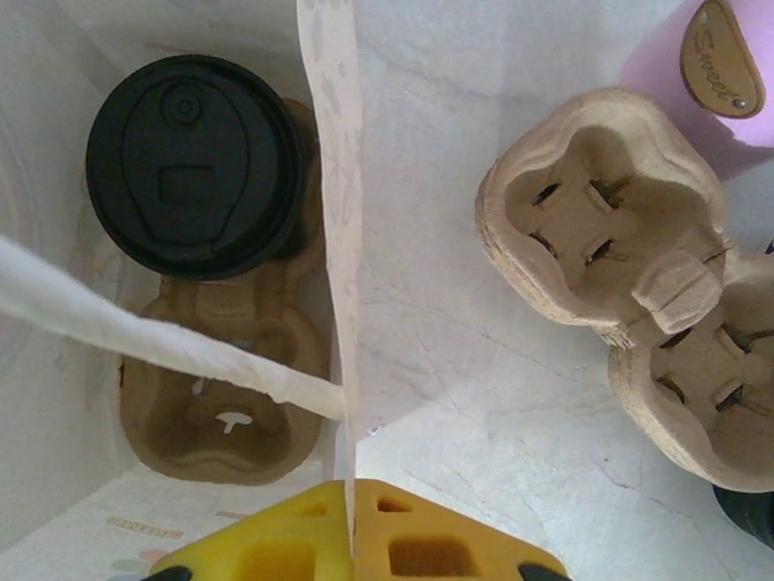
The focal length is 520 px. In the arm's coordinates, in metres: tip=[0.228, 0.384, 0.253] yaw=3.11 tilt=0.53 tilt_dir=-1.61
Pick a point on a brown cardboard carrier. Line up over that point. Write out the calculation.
Brown cardboard carrier: at (212, 393)
Spot straight below the gripper: (349, 395)
Error right in the picture ≈ -0.077 m
Error up in the picture ≈ 0.006 m
Picture right, in the arm's axes = (cos(yaw), sin(yaw)) = (cos(3.11), sin(3.11)) = (-1.000, 0.032)
Picture up, in the arm's axes = (-sin(yaw), cos(yaw)) = (-0.032, -1.000)
Move = error right · picture right + error up · picture up = -0.077 · (-1.000, 0.032) + 0.006 · (-0.032, -1.000) = (0.077, -0.008) m
New position = tip + move = (0.228, 0.384) + (0.077, -0.008) = (0.305, 0.376) m
Length of the move = √(0.077² + (-0.008)²) = 0.077 m
Lined up already (within 0.02 m)? 0.077 ≥ 0.02, so no
